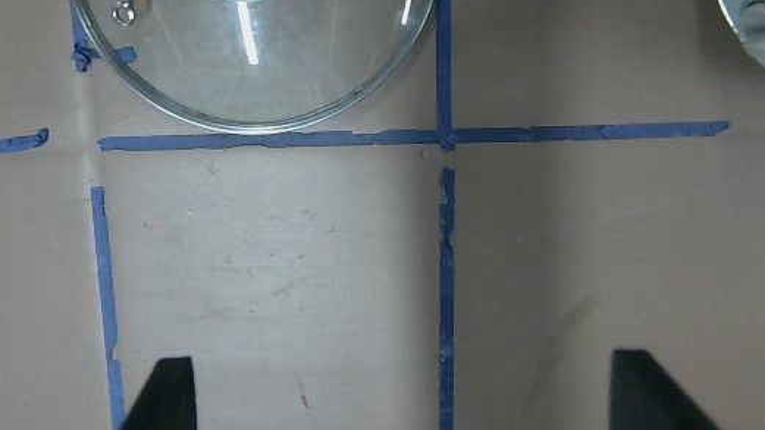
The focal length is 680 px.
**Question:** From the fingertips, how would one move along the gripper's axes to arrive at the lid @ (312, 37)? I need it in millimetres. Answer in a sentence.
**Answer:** The end effector reaches the lid with its fingertips after moving 34 millimetres left, 86 millimetres up and 294 millimetres forward.

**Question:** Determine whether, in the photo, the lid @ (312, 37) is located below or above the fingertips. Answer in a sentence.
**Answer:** In the photo, the lid @ (312, 37) is above the fingertips.

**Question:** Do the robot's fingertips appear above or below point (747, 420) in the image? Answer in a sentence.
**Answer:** The robot's fingertips appear above point (747, 420) in the image.

